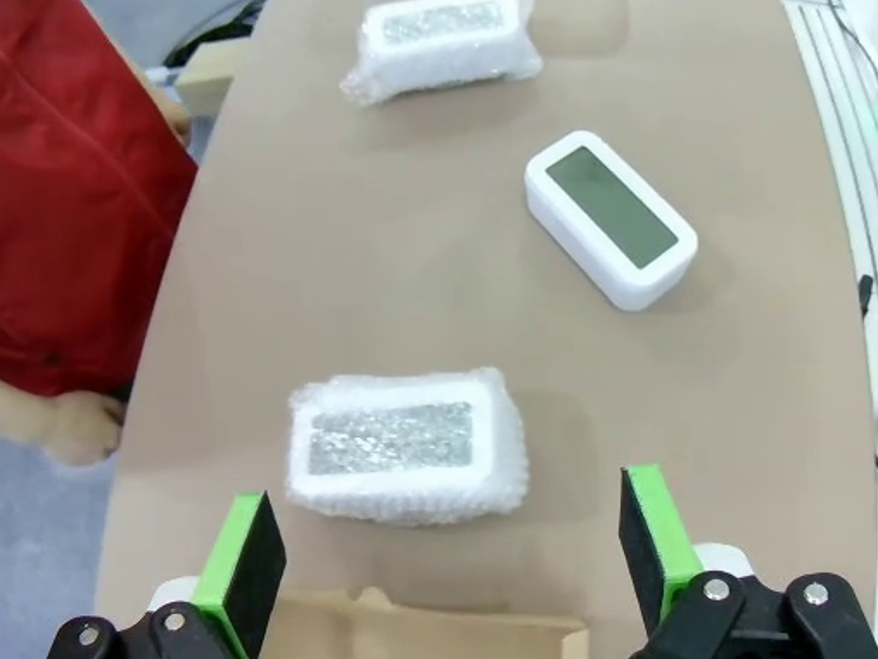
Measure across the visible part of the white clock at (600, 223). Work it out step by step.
Real span ≈ 7.9 cm
Endpoints: (570, 254), (643, 181)
Span in pixels = sqrt((643 - 570)^2 + (254 - 181)^2) = 103 px
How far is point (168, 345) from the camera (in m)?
0.50
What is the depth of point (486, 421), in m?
0.37
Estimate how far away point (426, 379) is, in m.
0.40
